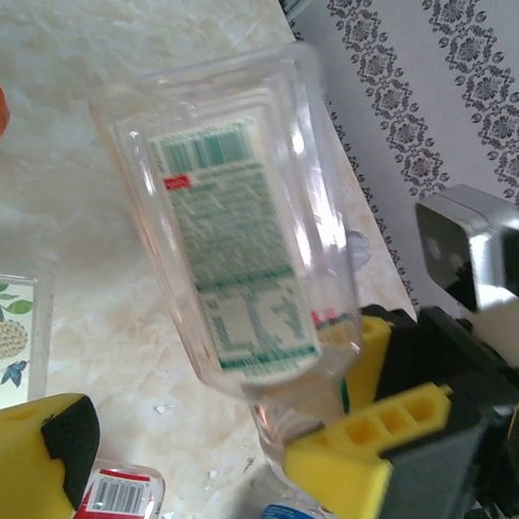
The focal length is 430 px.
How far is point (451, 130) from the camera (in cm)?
64.0
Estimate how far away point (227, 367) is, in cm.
12.6
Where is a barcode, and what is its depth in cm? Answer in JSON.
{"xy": [118, 496], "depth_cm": 24.1}
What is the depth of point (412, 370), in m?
0.21
